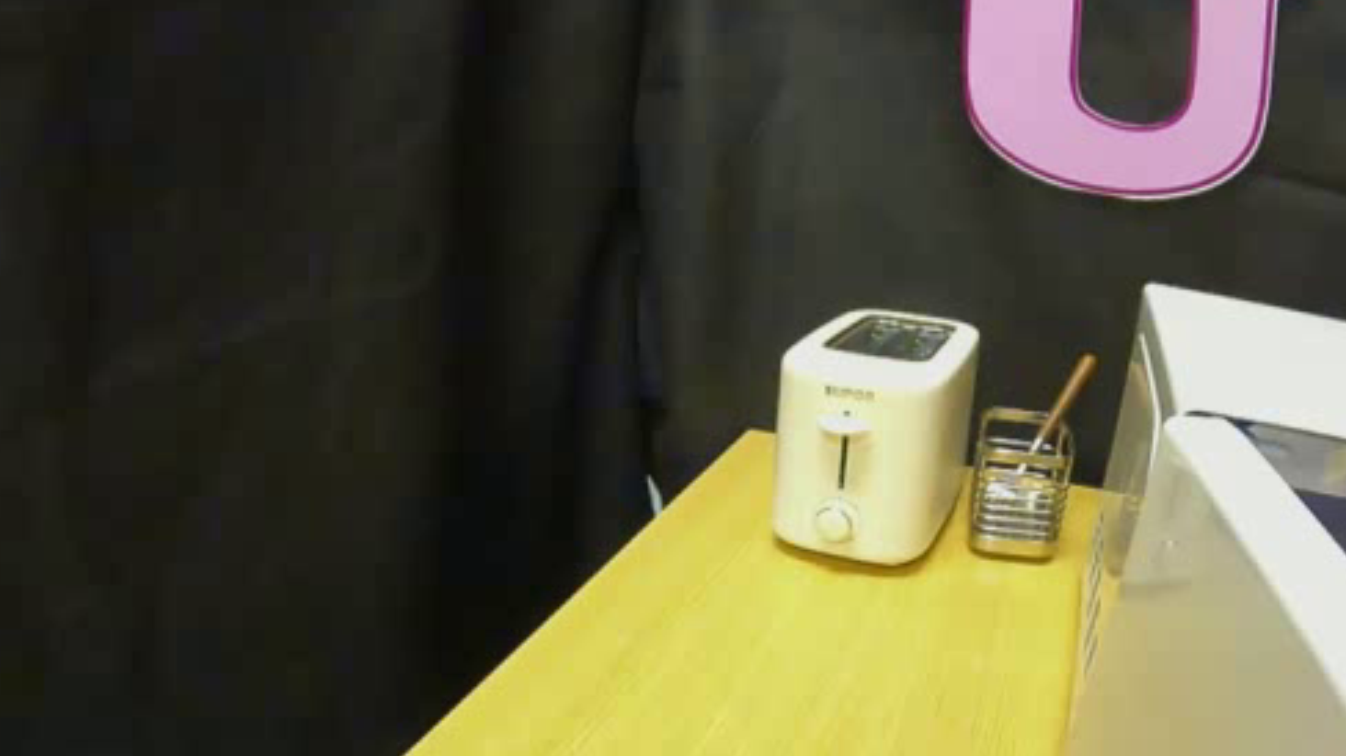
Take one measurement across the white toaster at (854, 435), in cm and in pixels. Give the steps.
True size ≈ 13.4 cm
Edges: (780, 425), (960, 450)
Apparent size = √((960 − 780)² + (450 − 425)²) = 182 px
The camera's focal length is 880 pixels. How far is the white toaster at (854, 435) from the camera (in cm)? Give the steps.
Distance from the camera = focal length × true size / apparent size = 880 × 13.4 / 182 = 64.8 cm
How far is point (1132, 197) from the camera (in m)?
0.71
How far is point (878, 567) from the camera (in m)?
0.66
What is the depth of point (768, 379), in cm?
90.9
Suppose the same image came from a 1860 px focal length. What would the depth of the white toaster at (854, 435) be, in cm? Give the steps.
Distance from the camera = focal length × true size / apparent size = 1860 × 13.4 / 182 = 136.9 cm
